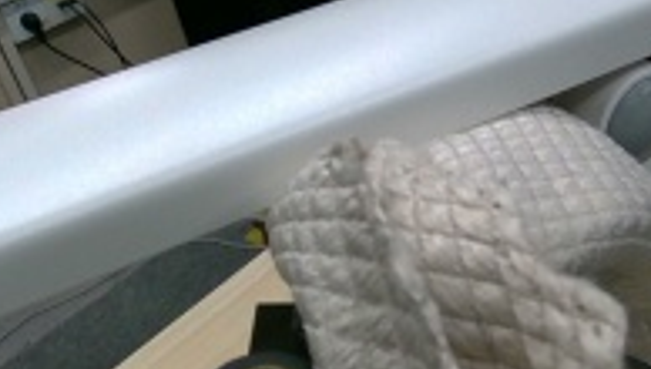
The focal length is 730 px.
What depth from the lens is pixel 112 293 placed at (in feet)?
5.776

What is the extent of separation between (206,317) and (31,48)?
48.19 inches

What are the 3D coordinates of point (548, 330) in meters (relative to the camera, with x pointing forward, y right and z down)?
(0.064, 0.020, 0.013)

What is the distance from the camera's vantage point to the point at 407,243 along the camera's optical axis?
70mm

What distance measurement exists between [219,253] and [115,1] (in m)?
0.633

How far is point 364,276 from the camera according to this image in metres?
0.073

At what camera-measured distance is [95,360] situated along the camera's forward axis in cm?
155.8

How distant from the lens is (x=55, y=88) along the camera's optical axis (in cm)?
163.6

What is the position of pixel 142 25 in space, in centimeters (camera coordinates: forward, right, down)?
(174.6, -43.3, -37.7)

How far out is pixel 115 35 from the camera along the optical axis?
1.708m

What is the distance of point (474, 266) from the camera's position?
0.221ft

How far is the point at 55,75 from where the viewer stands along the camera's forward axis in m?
1.629

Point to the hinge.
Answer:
[639,112]

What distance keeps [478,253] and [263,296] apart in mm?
494
